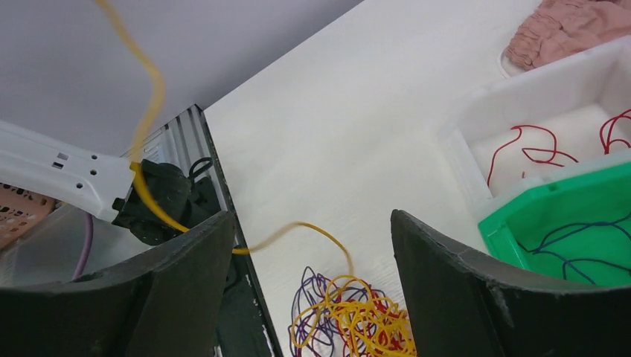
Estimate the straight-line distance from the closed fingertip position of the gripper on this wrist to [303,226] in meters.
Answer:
0.28

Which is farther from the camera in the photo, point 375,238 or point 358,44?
point 358,44

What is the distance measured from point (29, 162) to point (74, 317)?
34.2 cm

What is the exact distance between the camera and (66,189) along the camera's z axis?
1.030 ft

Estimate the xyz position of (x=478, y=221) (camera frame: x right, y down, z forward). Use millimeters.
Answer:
(161, 41, 313)

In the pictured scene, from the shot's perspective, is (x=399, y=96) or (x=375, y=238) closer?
(x=375, y=238)

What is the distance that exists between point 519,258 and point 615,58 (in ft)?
0.71

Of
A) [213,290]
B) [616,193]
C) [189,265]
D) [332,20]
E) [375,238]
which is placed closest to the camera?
[189,265]

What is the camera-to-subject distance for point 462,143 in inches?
13.58

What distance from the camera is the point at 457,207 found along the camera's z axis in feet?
1.17

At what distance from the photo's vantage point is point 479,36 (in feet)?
1.52

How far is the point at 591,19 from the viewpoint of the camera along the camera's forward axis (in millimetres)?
348

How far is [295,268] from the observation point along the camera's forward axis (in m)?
0.40

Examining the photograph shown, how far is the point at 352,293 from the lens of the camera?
0.35 metres

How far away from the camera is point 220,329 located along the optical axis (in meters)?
0.39

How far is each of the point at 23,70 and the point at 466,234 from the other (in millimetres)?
692

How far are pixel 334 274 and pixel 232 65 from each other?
18.79 inches

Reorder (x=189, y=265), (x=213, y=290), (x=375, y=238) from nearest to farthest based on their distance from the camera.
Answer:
(x=189, y=265), (x=213, y=290), (x=375, y=238)

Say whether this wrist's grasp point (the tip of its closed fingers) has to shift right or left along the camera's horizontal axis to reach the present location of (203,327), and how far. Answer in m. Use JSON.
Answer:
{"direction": "left", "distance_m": 0.036}

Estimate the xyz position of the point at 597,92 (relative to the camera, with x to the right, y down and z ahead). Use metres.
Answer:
(0.301, -0.092, 0.337)

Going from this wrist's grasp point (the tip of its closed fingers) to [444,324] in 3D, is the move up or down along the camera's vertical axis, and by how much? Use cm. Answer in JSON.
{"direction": "down", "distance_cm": 2.3}

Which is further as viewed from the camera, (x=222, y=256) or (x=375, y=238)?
(x=375, y=238)

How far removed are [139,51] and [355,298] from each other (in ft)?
1.78

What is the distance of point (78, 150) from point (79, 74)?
310 mm

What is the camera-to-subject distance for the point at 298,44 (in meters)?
0.68

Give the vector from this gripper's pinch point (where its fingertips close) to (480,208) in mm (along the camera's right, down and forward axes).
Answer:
(164, 12, 163)

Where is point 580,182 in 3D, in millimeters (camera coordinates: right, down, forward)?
(210, 2, 251)
